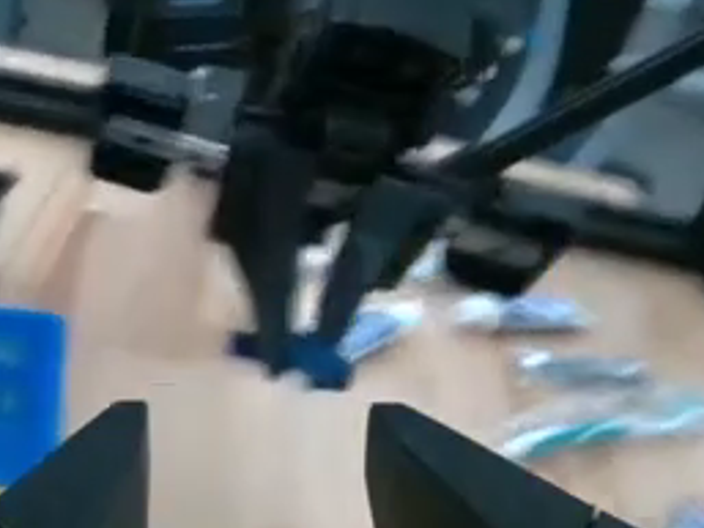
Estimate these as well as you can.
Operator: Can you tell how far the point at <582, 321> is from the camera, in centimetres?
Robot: Somewhere near 61.8 centimetres.
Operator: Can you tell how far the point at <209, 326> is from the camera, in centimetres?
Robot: Somewhere near 50.2 centimetres.
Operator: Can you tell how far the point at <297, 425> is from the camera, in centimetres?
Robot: Somewhere near 44.7 centimetres.
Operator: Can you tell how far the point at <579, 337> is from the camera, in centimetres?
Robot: Somewhere near 61.1 centimetres.
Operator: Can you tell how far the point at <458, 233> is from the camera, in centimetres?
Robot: Somewhere near 36.2 centimetres.
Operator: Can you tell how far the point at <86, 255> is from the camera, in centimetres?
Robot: Somewhere near 53.0 centimetres.
